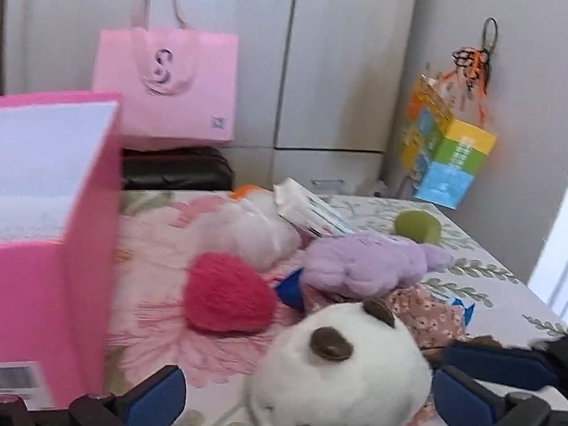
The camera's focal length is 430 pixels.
[request] If the arm must grab whichever item is horizontally nearer the left edge of the image, which does it take, the round white plush toy or the red knitted heart? Format: JSON
[reply] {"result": "the red knitted heart"}
[request] Suppose a lens blur is added that grows stronger with distance from the camera. Which of the round white plush toy or the red knitted heart would be less blurred? Format: JSON
[reply] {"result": "the round white plush toy"}
[request] If the red knitted heart and the round white plush toy were packed in a box in reverse order from how the photo shows them, which side would the round white plush toy be on, right or left? Format: JSON
[reply] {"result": "left"}
[request] To crop the red knitted heart out of the photo while keeping the round white plush toy, which edge should you trim from: bottom or top? Format: JSON
[reply] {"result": "top"}
